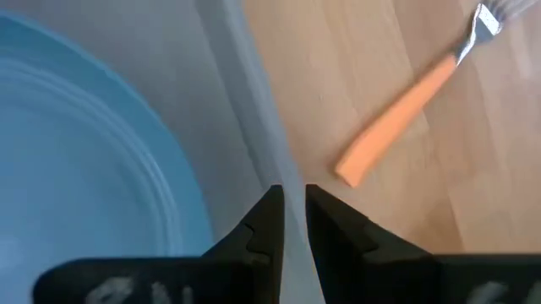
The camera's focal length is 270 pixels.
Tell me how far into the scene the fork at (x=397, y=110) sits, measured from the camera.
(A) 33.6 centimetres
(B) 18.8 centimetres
B

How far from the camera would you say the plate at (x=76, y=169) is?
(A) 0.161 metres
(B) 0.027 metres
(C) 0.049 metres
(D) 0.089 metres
A

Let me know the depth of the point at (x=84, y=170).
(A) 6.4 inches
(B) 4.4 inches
A

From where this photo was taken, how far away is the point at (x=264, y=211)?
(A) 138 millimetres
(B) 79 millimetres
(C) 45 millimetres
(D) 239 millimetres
B

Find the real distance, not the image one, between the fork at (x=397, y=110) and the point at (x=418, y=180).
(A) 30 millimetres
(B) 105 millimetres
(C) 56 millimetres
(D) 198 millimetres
C

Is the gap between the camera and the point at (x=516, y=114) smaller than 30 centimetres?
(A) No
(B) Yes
B

